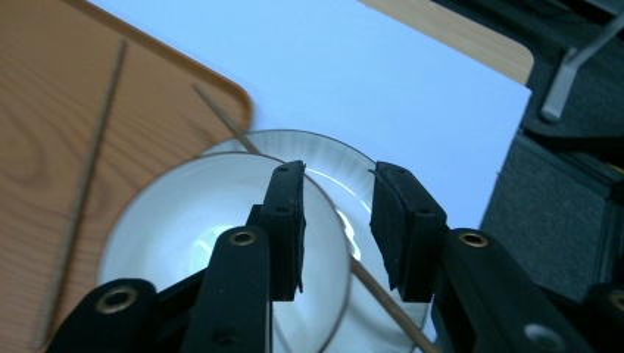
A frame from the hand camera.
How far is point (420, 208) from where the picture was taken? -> Close to 3.0 inches.
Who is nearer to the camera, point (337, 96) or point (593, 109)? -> Point (337, 96) is closer to the camera.
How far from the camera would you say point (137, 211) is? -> Point (137, 211) sits about 6.3 inches away.
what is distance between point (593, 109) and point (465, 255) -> Around 62.3 inches.
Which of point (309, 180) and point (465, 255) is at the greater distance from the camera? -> Point (309, 180) is the more distant one.
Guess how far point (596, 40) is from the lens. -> Depth: 47.8 inches.
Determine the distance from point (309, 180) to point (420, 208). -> Roughly 3.9 inches in a straight line.
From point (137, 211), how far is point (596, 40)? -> Straight line: 65.6 inches.
